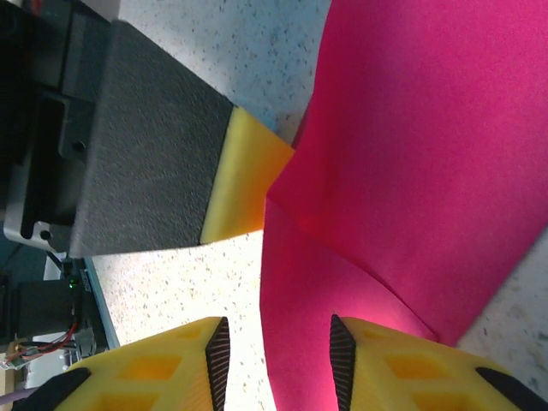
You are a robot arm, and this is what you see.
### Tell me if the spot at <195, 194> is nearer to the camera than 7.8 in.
yes

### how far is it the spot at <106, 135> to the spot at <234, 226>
1.5 in

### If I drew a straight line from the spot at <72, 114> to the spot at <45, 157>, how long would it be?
0.6 in

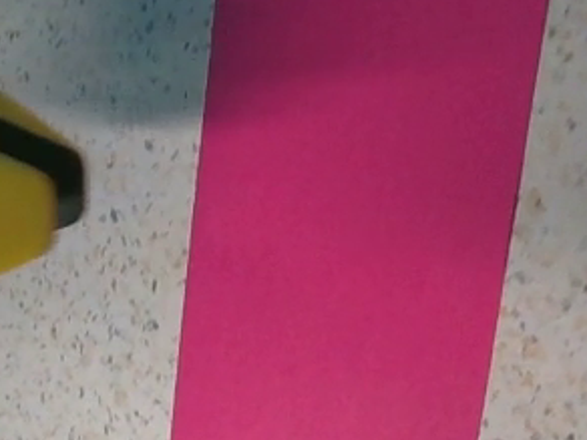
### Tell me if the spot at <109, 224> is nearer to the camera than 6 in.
no

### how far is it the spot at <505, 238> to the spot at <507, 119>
1.0 in

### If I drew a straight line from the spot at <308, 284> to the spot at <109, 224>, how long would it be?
3.3 in

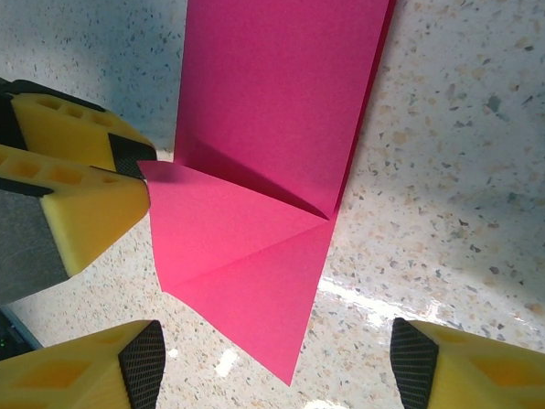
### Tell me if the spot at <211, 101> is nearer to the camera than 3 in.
no

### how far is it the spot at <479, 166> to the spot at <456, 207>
0.5 in

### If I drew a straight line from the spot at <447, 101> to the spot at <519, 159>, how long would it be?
1.0 in

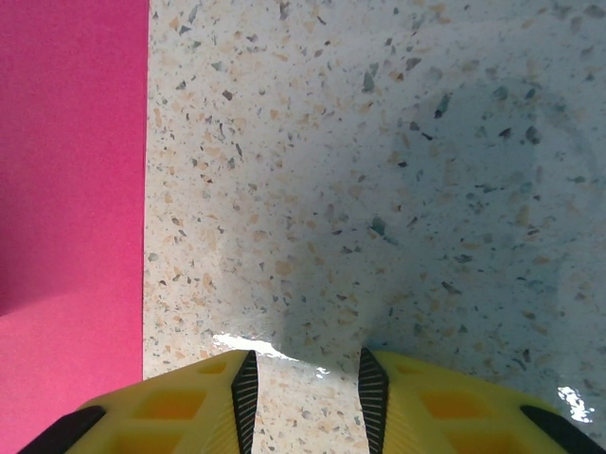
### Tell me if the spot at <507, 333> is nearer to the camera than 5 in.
yes

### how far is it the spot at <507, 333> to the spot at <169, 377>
2.8 in

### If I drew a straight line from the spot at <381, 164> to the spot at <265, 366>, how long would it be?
2.5 in

